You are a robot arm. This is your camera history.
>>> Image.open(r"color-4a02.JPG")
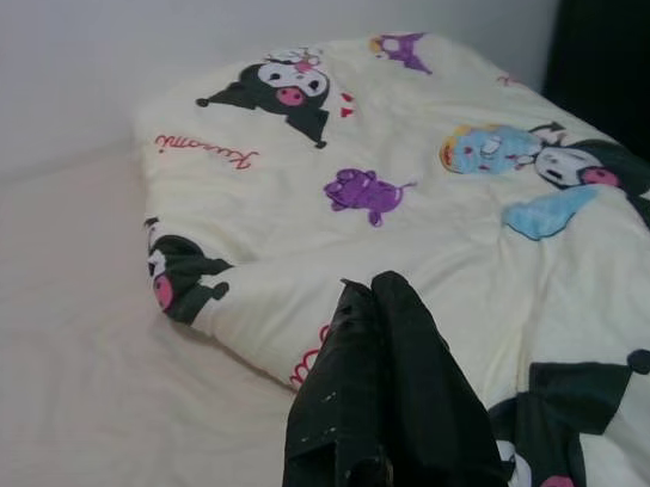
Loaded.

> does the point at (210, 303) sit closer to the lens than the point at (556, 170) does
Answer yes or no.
yes
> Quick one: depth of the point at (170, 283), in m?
0.490 m
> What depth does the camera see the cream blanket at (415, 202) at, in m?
0.587 m
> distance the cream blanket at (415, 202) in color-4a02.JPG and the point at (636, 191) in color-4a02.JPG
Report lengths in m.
0.254 m
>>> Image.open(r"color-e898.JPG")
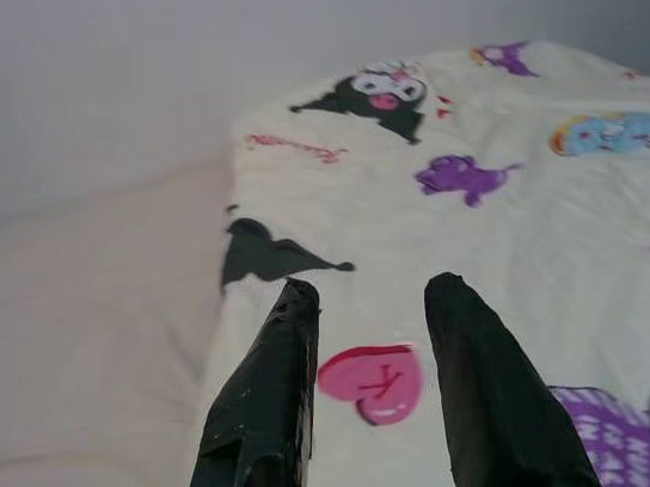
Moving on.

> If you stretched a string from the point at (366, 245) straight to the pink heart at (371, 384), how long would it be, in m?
0.175 m
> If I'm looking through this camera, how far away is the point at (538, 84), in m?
0.738 m
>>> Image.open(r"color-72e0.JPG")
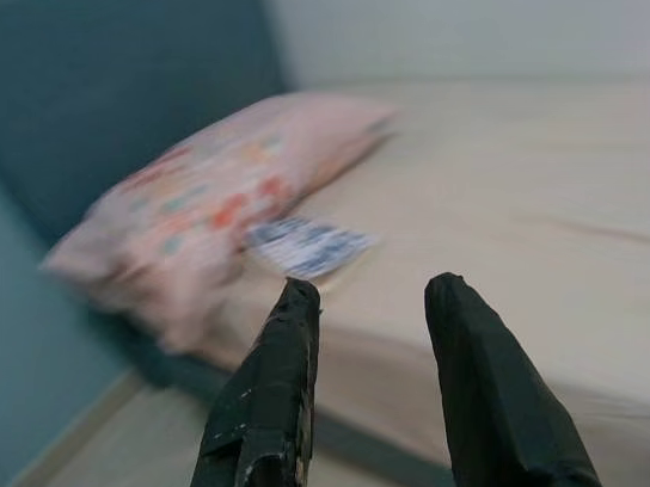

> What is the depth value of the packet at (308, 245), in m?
0.726 m
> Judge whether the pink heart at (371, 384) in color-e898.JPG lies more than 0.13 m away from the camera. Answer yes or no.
yes
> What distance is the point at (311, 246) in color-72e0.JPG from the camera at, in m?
0.722 m
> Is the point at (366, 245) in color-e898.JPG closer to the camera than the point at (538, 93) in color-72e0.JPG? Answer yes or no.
yes
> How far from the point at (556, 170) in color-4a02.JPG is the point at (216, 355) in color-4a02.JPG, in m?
0.460 m
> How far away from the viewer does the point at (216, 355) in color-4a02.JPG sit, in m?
0.491 m
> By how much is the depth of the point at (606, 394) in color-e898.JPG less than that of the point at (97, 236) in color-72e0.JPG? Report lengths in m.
0.535 m
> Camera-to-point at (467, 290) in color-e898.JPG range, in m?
0.096 m
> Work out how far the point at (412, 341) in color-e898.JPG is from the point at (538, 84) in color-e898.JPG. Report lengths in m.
0.568 m
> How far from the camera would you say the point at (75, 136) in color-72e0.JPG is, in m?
0.884 m
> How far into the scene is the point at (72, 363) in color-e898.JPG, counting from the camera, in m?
0.462 m
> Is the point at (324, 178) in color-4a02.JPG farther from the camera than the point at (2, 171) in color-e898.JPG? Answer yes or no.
no
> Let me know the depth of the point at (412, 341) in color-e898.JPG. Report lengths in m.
0.337 m
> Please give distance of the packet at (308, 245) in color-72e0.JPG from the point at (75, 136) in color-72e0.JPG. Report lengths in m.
0.496 m
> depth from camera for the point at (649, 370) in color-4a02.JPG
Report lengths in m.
0.337 m
